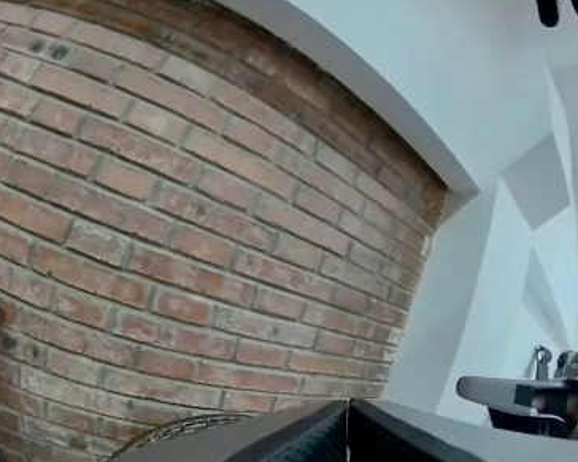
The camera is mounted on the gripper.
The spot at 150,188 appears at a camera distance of 44 centimeters.
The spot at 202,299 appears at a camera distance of 46 centimeters.
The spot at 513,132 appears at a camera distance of 50 centimeters.
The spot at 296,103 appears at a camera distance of 54 centimeters.
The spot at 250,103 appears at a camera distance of 51 centimeters.
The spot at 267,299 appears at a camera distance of 50 centimeters.
